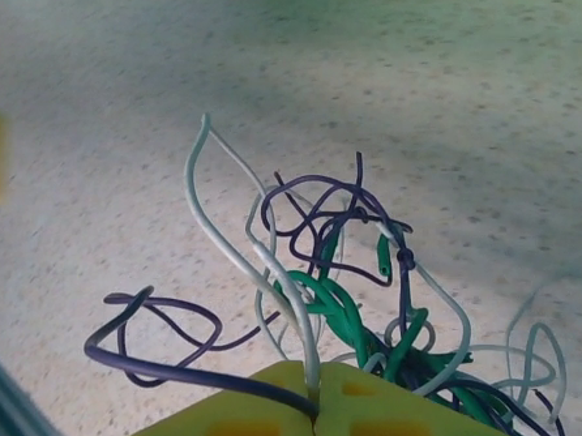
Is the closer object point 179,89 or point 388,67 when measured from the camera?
point 388,67

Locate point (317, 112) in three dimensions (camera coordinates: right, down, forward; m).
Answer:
(0.015, -0.060, 0.291)

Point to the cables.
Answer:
[347,273]

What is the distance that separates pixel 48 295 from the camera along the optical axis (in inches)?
15.77

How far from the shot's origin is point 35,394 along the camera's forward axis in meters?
0.38

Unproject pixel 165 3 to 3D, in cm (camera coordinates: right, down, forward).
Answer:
(-9.9, -16.9, 39.9)

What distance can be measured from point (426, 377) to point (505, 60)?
17.1 centimetres

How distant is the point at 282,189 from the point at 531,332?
143 millimetres

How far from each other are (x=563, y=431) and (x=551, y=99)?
0.14 meters

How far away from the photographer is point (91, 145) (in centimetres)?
41.2

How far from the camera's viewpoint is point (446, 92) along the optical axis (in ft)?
0.81

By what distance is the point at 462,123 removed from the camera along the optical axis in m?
0.24

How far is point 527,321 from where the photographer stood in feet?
0.68

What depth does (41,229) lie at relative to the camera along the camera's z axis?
0.43 m

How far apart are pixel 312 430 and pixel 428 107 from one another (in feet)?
0.70

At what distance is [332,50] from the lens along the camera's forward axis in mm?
295

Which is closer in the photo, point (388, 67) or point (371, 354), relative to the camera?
point (371, 354)

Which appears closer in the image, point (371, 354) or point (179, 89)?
point (371, 354)
